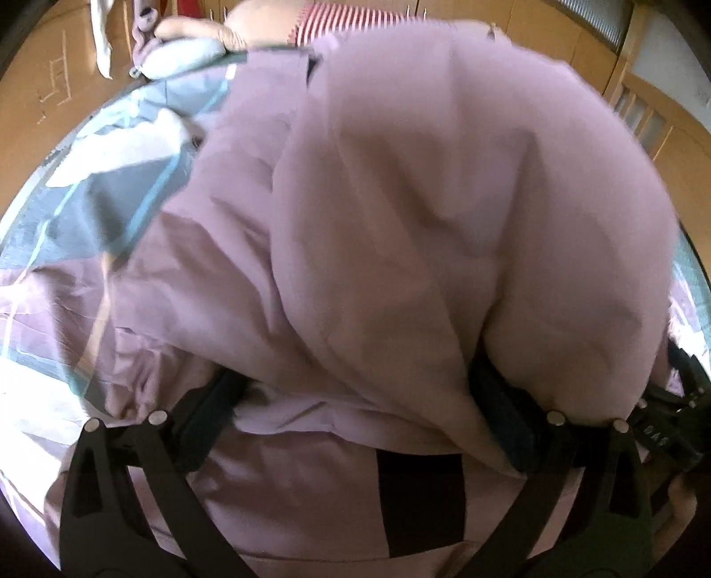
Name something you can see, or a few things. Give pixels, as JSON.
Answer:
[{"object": "patterned bedspread", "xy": [89, 187]}, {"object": "pink padded jacket", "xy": [400, 200]}]

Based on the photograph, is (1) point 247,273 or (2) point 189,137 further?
(2) point 189,137

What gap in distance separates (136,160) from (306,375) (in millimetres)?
333

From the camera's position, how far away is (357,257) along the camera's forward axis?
0.286ft

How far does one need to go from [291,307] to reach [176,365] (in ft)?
0.20

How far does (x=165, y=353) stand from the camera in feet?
0.31

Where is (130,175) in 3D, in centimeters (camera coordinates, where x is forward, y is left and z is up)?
(20.9, 24.8, 11.9)

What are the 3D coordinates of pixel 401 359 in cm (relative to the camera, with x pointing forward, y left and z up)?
(8.5, -1.5, -2.4)

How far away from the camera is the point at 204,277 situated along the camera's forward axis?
0.09 m

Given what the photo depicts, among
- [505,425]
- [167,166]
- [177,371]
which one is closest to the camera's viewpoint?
[505,425]

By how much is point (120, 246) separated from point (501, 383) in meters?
0.27

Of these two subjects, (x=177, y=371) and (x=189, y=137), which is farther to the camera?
(x=189, y=137)

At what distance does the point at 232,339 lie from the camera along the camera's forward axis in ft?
0.29

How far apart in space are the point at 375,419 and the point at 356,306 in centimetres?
4.5

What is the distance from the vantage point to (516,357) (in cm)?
8.4

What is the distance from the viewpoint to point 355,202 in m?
0.09

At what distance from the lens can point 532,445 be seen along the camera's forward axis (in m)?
0.06

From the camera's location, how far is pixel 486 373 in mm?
90
